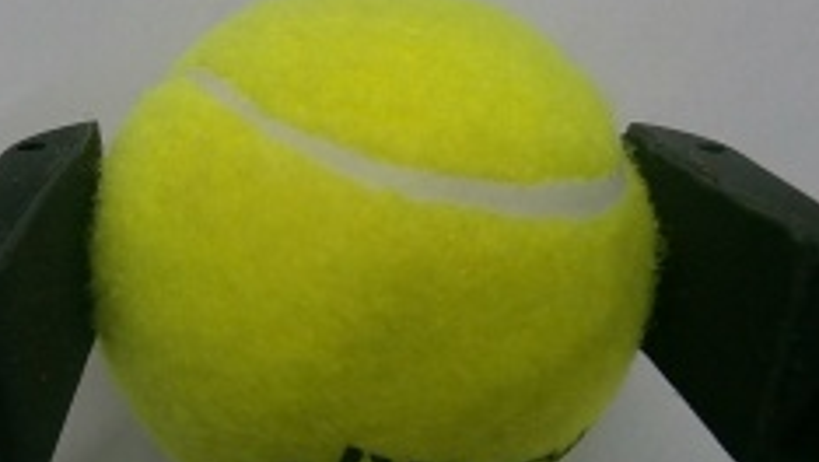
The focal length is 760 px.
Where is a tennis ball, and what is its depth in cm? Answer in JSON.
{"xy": [376, 243], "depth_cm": 7.6}
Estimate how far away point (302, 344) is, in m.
0.078
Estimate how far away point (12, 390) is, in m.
0.078
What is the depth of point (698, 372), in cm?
9.3
